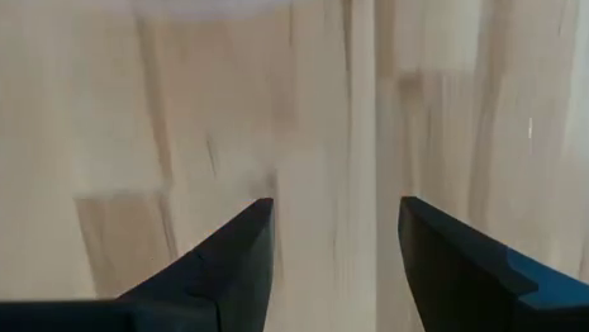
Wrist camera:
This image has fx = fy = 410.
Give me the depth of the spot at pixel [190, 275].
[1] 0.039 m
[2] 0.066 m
[2] 0.066 m
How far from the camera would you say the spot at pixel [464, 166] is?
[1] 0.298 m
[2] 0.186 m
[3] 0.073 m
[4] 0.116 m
[2] 0.186 m
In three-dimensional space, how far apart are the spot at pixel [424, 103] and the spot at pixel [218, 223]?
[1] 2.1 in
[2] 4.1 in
[2] 4.1 in
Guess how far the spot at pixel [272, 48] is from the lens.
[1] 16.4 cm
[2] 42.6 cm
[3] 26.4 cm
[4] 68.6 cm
[1] 16.4 cm
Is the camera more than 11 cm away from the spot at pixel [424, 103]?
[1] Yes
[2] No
[1] Yes
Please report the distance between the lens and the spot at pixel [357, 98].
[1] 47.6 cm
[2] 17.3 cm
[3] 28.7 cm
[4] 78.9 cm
[2] 17.3 cm
